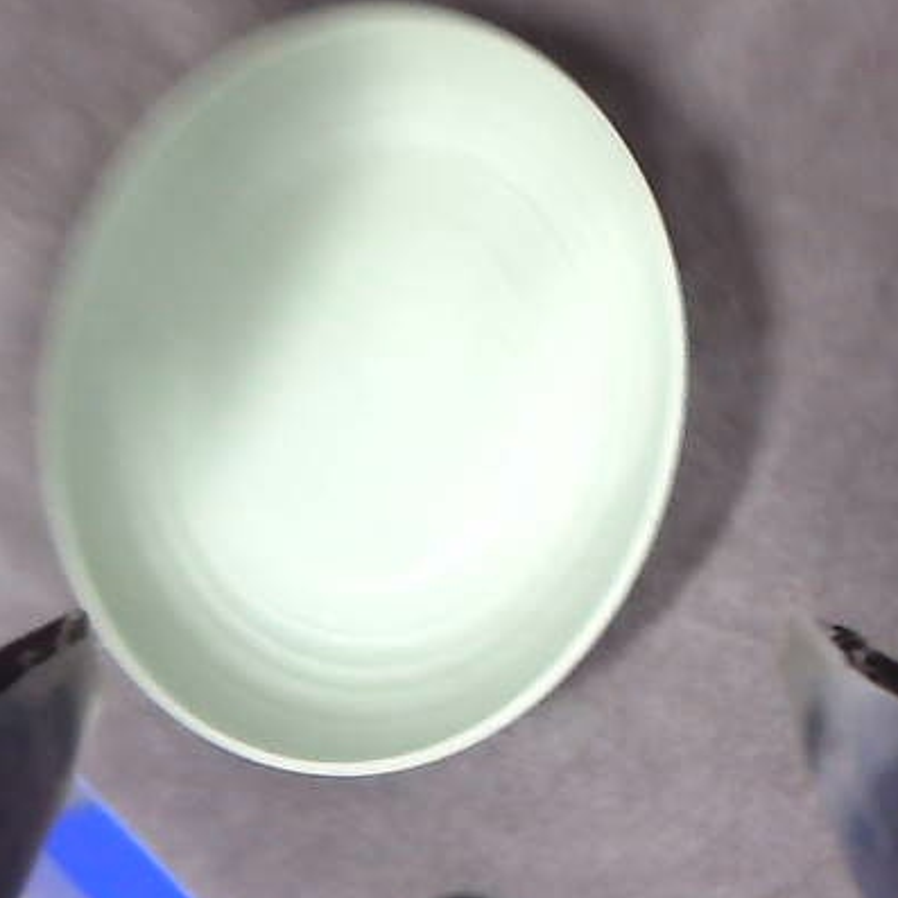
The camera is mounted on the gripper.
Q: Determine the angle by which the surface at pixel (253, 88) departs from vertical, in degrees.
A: Approximately 54 degrees
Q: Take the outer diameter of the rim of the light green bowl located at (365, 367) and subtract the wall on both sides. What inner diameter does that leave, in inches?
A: Approximately 7.5 inches
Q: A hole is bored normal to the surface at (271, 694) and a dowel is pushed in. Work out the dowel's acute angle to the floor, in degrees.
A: Approximately 54 degrees
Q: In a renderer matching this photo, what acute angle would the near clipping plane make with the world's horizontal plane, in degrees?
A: Approximately 29 degrees
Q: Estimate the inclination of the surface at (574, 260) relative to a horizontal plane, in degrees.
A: Approximately 19 degrees
